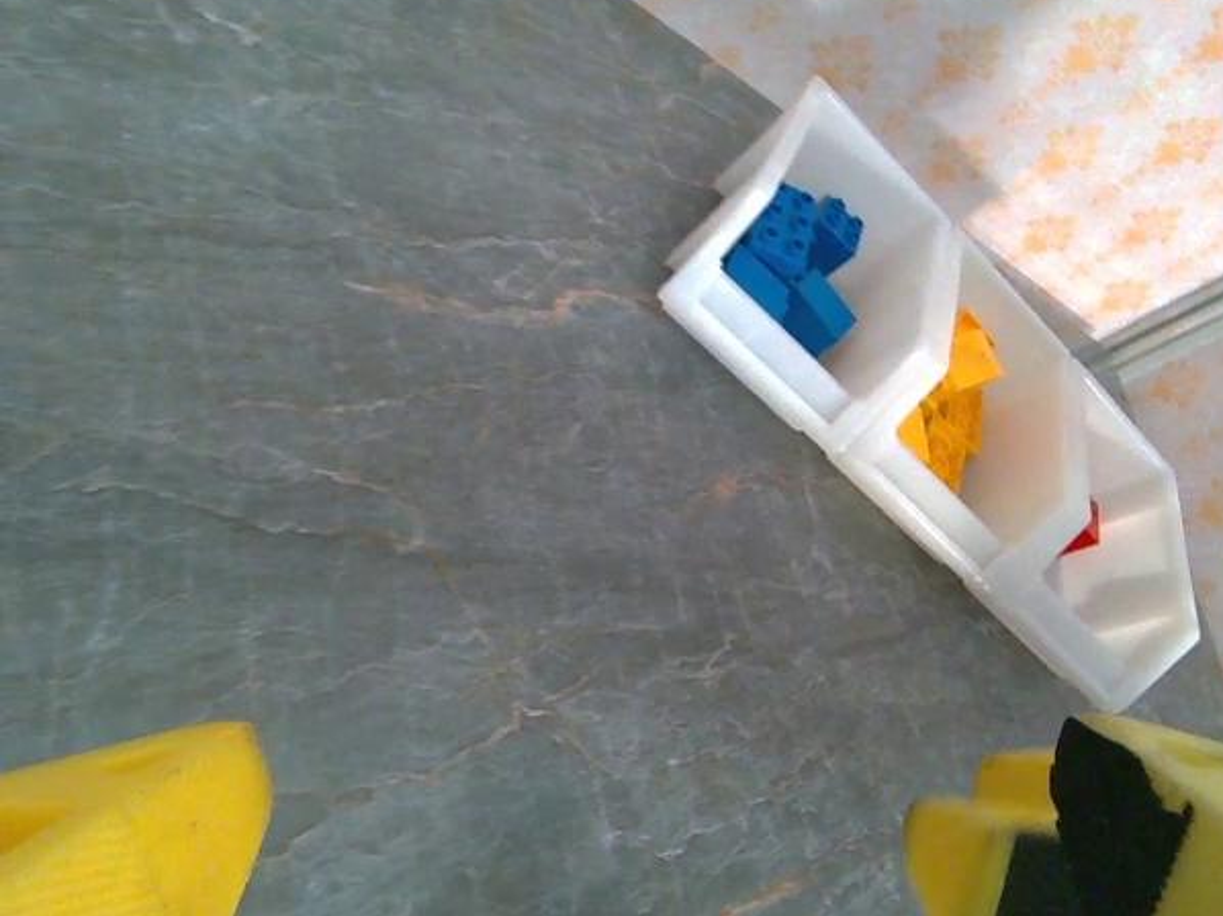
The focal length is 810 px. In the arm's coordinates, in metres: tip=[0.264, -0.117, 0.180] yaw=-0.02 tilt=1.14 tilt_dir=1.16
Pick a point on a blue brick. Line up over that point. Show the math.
Blue brick: pixel (743, 266)
Spot straight below the gripper: (252, 861)
Offset right in the picture ≈ 0.160 m
Offset up in the picture ≈ 0.275 m
Picture right, in the arm's axes = (cos(yaw), sin(yaw)) = (cos(-0.02), sin(-0.02)) = (1.000, -0.020)
Picture up, in the arm's axes = (-sin(yaw), cos(yaw)) = (0.020, 1.000)
Move = offset right × picture right + offset up × picture up = 0.160 × (1.000, -0.020) + 0.275 × (0.020, 1.000) = (0.166, 0.272) m
Goal = tip + move = (0.264, -0.117) + (0.166, 0.272) = (0.430, 0.155) m
Distance to move = √(0.166² + 0.272²) = 0.319 m
Lined up to begin with (within 0.02 m)? 0.319 ≥ 0.02, so no
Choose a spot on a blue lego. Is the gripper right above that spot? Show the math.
Blue lego: pixel (821, 317)
Spot straight below the gripper: (252, 861)
Offset right in the picture ≈ 0.215 m
Offset up in the picture ≈ 0.269 m
Picture right, in the arm's axes = (cos(yaw), sin(yaw)) = (cos(-0.02), sin(-0.02)) = (1.000, -0.020)
Picture up, in the arm's axes = (-sin(yaw), cos(yaw)) = (0.020, 1.000)
Move = offset right × picture right + offset up × picture up = 0.215 × (1.000, -0.020) + 0.269 × (0.020, 1.000) = (0.220, 0.265) m
Goal = tip + move = (0.264, -0.117) + (0.220, 0.265) = (0.484, 0.148) m
Distance to move = √(0.220² + 0.265²) = 0.344 m
Lined up (within 0.02 m)? 0.344 ≥ 0.02, so no
